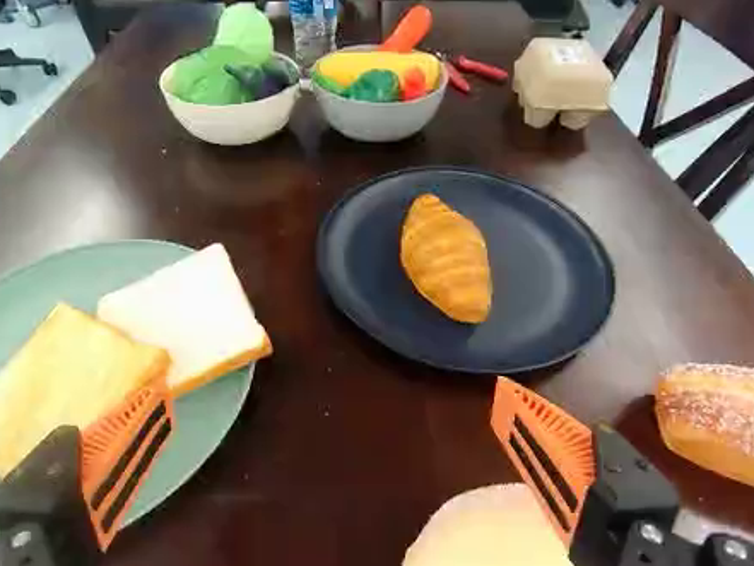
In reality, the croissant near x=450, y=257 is 99 mm wide.
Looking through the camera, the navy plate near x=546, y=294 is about 348 mm away.
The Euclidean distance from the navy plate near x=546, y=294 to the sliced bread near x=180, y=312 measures 300 mm.
